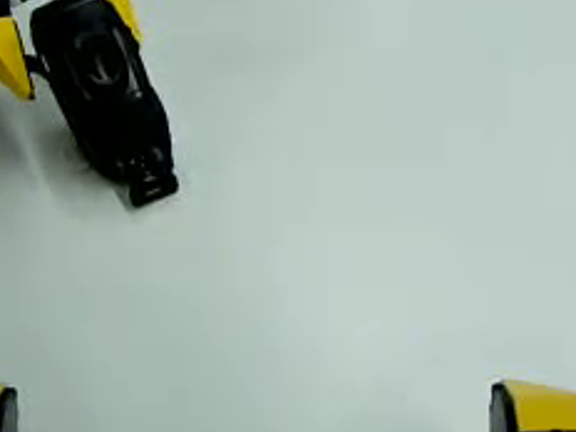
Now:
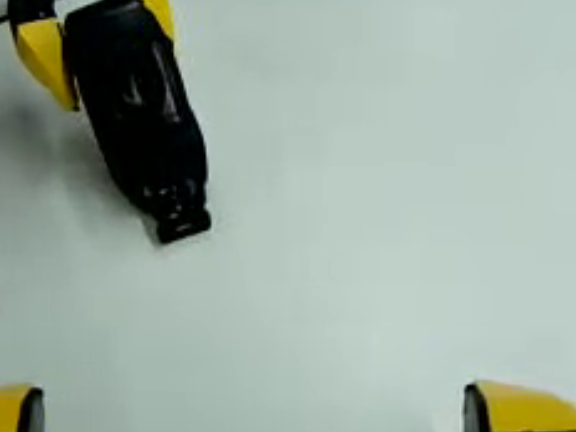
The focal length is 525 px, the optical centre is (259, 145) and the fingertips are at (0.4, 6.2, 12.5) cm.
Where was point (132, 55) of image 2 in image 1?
[96, 40]
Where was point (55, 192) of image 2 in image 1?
[26, 184]
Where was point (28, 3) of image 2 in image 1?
out of view
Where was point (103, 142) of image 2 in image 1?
[73, 123]
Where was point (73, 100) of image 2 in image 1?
[31, 92]
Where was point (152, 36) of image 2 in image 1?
[112, 23]
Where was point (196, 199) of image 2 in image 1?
[164, 165]
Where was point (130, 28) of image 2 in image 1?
[91, 18]
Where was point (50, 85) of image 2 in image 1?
[10, 83]
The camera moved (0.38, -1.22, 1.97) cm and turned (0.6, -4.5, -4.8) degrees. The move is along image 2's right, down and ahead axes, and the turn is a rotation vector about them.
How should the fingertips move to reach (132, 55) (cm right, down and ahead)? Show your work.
In image 1: (96, 40)
Lens distortion: too large to triangulate
Depth: about 21.5 cm
Right of the camera: about -5.3 cm
Down from the camera: about -3.8 cm
From the fingertips = (right, down, depth) - fingertips = (-5.3, -3.8, 21.5) - (0.4, 6.2, 12.5) = (-5.7, -10.0, 9.0) cm
Is that point where the fingertips would close? no
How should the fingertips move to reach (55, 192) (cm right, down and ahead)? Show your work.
In image 1: (26, 184)
Lens distortion: too large to triangulate
Depth: about 25.7 cm
Right of the camera: about -10.5 cm
Down from the camera: about 2.4 cm
From the fingertips = (right, down, depth) - fingertips = (-10.5, 2.4, 25.7) - (0.4, 6.2, 12.5) = (-10.9, -3.8, 13.2) cm
Is that point where the fingertips would close? no
